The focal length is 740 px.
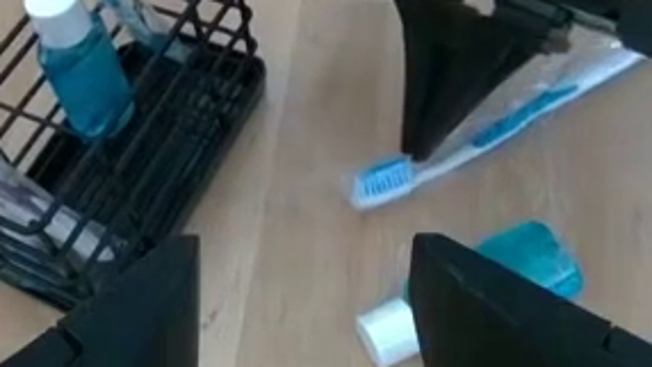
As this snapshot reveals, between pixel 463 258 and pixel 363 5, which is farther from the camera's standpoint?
pixel 363 5

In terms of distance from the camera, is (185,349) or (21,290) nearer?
(185,349)

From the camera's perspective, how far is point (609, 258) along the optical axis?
334 mm

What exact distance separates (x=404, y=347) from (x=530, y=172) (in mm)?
109

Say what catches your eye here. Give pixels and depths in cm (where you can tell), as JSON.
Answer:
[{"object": "white cap", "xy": [53, 7], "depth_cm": 27.9}, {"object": "clear wrapper", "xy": [500, 128]}]

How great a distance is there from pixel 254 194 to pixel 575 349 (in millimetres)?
283

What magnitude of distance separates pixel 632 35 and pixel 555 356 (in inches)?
8.87

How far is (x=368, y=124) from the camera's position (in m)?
0.37

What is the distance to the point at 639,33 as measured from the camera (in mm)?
269

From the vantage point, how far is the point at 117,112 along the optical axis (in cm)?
29.9

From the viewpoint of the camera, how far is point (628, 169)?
0.35 metres

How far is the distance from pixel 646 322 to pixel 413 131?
0.395ft

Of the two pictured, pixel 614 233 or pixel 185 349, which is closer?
pixel 185 349

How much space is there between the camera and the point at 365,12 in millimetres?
405

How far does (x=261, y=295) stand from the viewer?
1.071 ft

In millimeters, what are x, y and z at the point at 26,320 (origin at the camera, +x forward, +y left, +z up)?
(321, 134, -61)

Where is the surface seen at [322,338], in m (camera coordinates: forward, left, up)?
(0.317, 0.003, -0.065)

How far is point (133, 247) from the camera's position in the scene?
31.8 centimetres
